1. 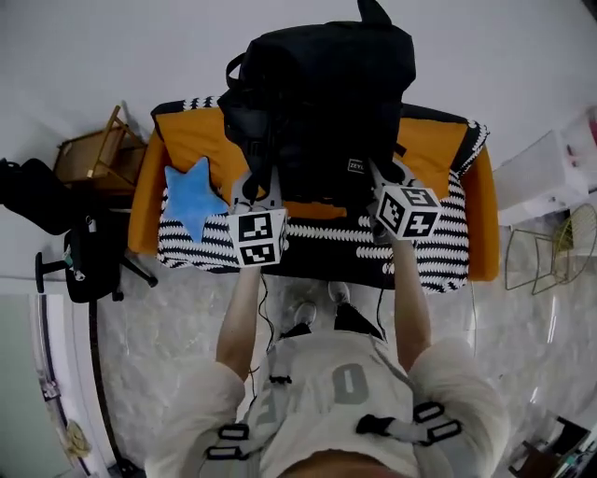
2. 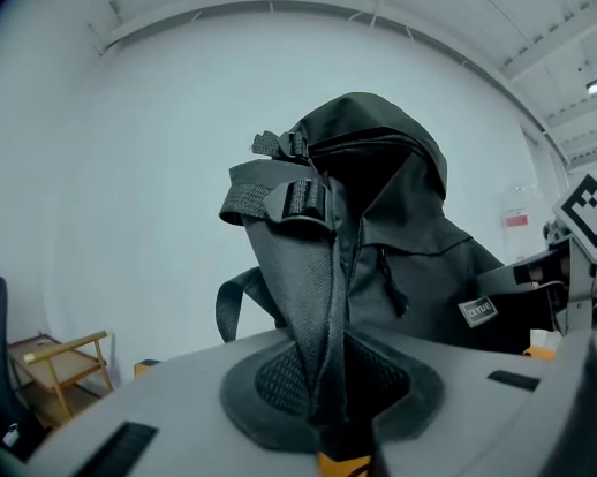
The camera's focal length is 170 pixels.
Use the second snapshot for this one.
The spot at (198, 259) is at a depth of 0.55 m.
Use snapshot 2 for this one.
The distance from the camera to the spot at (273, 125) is 0.59 m.
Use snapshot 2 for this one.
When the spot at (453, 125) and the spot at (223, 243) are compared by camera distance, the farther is the spot at (453, 125).
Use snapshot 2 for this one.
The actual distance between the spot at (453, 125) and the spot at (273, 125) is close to 0.99 m.
